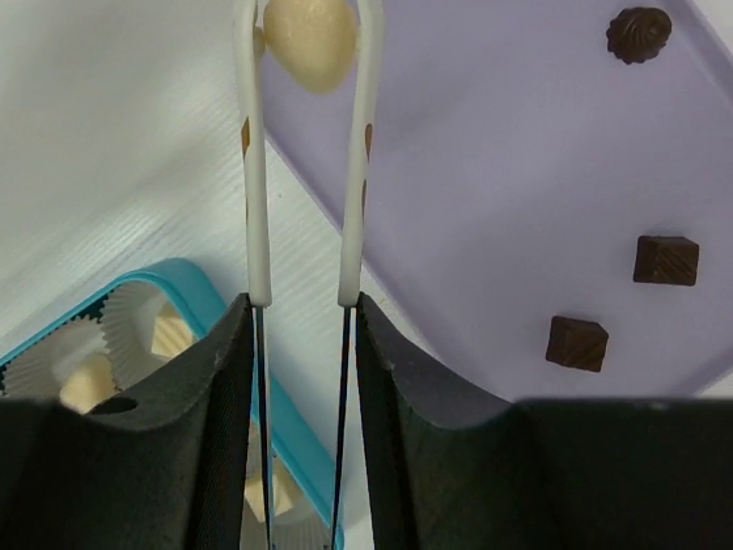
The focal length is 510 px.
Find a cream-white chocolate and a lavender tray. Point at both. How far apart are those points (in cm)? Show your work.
Cream-white chocolate: pixel (310, 37), depth ≈ 15.1 cm
Lavender tray: pixel (511, 117), depth ≈ 28.6 cm
Offset in the image plane ≈ 11.2 cm
Depth offset = 28.6 - 15.1 = 13.5 cm
Straight-line distance = √(offset in the image plane² + depth offset²) = √(11.2² + 13.5²) = 17.5 cm
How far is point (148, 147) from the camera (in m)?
0.30
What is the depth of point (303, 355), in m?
0.30
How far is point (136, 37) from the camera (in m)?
0.29
